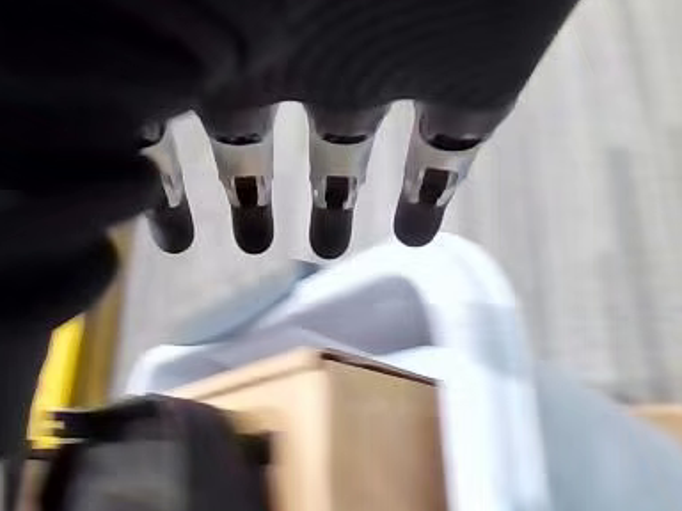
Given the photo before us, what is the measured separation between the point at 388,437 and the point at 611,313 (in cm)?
57.4

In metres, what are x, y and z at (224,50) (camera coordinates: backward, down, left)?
(-0.069, -0.025, 0.014)

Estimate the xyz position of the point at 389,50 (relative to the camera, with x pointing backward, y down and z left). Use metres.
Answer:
(-0.090, -0.031, -0.007)

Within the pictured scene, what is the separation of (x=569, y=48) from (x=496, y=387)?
74.2 cm

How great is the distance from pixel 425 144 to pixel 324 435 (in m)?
0.128

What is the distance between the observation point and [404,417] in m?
0.233

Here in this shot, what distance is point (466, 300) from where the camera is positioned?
26.0 centimetres

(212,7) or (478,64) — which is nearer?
(212,7)

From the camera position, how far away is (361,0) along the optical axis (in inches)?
3.08

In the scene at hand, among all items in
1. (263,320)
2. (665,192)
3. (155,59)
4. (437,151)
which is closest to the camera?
(155,59)

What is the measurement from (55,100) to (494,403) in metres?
0.218

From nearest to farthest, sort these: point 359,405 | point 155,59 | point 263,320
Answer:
point 155,59
point 359,405
point 263,320

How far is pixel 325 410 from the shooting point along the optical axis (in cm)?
22.4

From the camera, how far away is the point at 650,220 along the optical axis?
0.719 metres

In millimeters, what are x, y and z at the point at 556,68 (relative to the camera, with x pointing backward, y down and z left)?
(-859, -257, -293)

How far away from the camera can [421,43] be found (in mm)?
89

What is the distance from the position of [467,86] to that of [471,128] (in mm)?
21

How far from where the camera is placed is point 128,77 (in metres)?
0.059

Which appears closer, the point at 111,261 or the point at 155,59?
the point at 155,59

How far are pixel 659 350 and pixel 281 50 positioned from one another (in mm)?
701

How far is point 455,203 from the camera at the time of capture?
3.040 feet

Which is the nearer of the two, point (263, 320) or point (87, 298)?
point (87, 298)

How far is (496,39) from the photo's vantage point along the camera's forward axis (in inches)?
3.63
